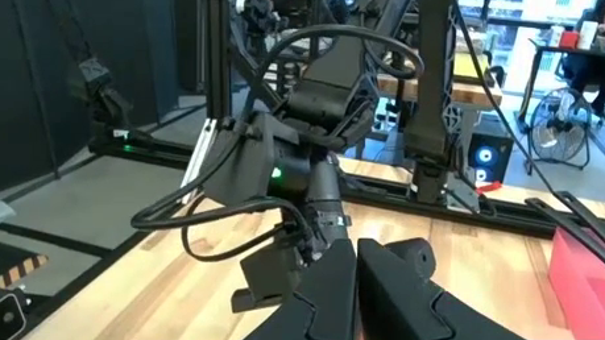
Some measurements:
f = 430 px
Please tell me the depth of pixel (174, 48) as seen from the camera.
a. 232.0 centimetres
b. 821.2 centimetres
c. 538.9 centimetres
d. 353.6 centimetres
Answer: d
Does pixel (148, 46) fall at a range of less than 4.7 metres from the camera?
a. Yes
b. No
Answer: a
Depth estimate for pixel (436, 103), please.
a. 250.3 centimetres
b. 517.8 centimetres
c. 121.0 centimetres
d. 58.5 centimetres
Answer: d
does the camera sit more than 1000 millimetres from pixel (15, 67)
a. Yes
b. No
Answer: a
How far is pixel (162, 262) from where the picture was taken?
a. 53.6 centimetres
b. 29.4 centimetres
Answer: a
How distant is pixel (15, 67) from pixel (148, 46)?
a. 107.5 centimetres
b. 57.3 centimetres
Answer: a
